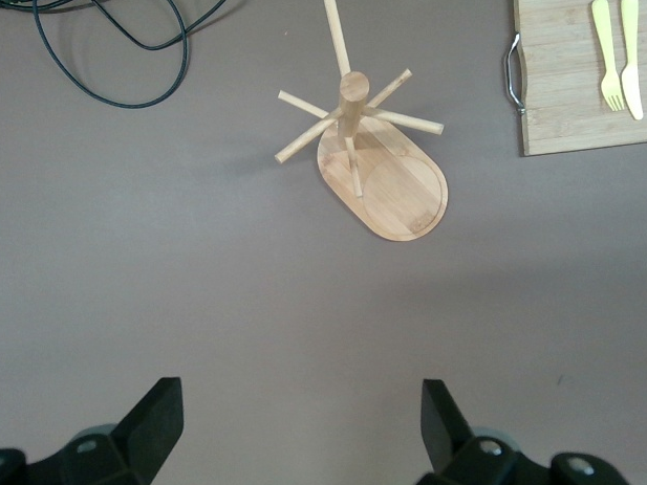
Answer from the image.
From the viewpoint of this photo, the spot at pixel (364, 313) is 641 mm away.
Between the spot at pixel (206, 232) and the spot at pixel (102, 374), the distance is 294 mm.
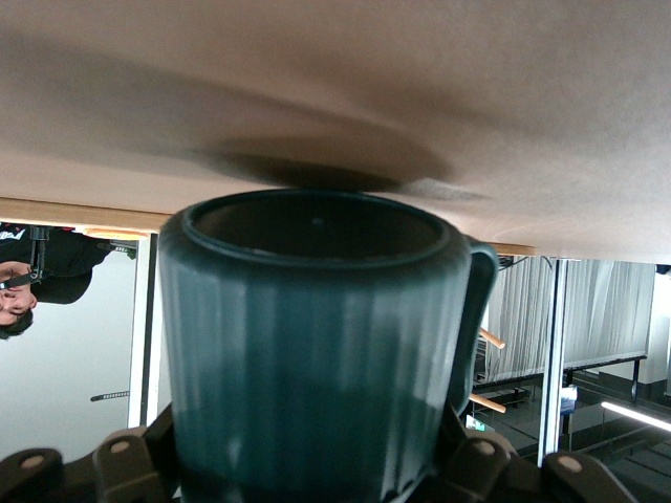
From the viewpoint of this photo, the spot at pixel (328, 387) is 78 mm away.
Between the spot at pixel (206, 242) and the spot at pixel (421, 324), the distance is 45 mm.
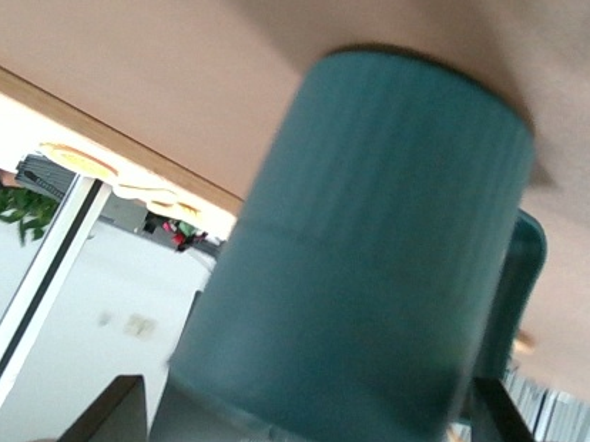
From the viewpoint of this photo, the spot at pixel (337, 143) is 138 mm away.
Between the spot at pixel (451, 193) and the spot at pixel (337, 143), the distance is 31 mm.
